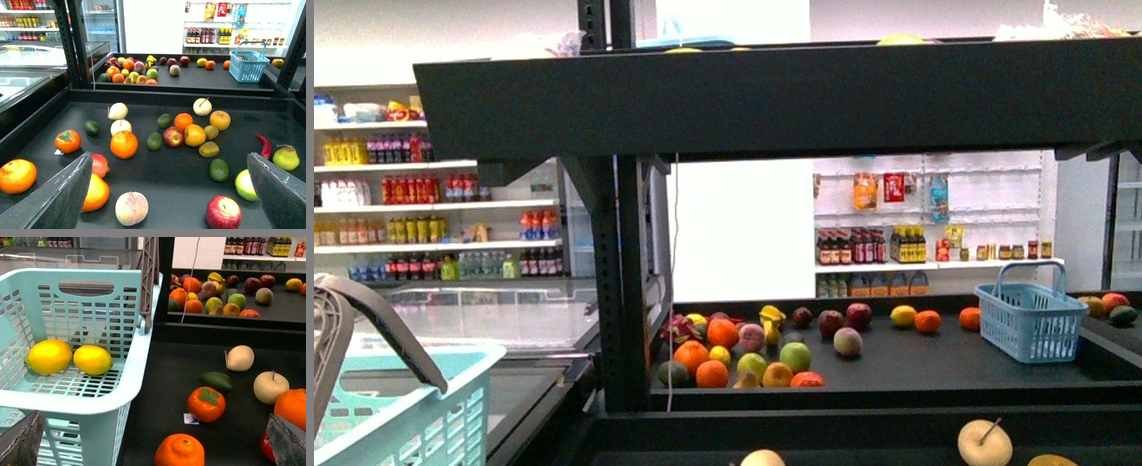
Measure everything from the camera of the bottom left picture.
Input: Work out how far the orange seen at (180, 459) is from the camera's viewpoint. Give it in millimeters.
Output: Roughly 488 mm
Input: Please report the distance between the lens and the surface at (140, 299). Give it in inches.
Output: Roughly 11.0 in
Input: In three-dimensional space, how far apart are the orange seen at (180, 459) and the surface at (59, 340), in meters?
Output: Roughly 0.319 m
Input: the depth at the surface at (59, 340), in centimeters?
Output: Roughly 55.0 cm
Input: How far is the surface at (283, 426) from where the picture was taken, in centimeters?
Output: Roughly 9.6 cm
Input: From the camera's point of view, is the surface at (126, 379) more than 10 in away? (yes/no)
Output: No
